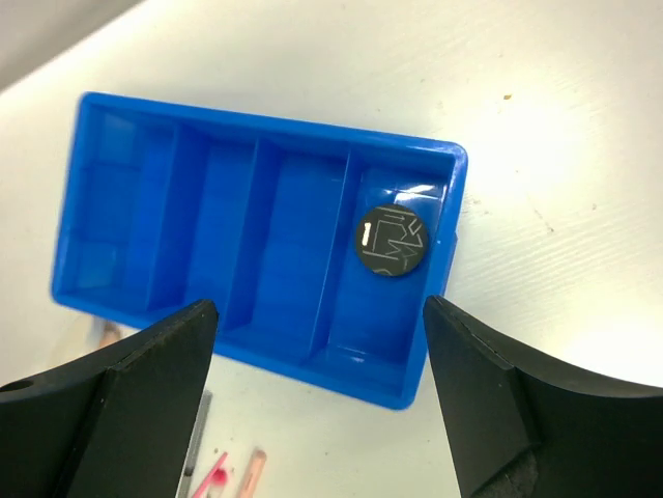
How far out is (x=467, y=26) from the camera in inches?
14.37

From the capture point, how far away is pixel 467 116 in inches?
14.41

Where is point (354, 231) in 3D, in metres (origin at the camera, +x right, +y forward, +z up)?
(0.020, 0.388, 0.019)

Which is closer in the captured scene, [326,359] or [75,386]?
[75,386]

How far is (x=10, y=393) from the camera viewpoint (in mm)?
68

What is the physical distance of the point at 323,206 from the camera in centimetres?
39.6

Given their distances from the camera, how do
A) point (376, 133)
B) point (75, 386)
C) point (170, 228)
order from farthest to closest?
1. point (170, 228)
2. point (376, 133)
3. point (75, 386)

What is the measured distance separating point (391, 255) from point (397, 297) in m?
0.048

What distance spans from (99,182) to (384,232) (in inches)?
11.15

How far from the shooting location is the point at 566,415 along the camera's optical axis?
58 mm

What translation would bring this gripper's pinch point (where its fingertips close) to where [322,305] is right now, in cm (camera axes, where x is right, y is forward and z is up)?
(-0.4, 20.1, -2.6)

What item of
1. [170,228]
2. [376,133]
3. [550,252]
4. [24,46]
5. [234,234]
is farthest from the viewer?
[24,46]

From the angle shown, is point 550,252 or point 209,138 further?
point 209,138

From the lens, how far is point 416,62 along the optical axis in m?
0.376

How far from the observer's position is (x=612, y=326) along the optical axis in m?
0.339

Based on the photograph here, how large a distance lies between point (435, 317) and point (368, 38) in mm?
339

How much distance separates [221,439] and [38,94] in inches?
18.03

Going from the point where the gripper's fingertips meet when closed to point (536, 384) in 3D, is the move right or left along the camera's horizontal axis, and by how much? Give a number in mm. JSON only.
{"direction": "right", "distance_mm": 40}

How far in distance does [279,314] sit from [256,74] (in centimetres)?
24.5

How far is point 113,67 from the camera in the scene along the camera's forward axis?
46.1cm

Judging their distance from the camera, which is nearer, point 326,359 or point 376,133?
point 376,133

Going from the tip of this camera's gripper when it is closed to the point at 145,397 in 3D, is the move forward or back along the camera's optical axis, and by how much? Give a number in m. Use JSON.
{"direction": "back", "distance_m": 0.055}

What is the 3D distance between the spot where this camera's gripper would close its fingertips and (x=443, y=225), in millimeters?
170

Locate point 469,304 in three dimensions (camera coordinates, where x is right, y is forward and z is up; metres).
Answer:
(0.122, 0.367, -0.047)

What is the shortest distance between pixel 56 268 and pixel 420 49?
39.6cm

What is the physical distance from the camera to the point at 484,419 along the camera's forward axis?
90 millimetres

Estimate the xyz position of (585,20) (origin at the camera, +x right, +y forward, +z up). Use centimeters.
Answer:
(21.3, 34.1, 19.5)
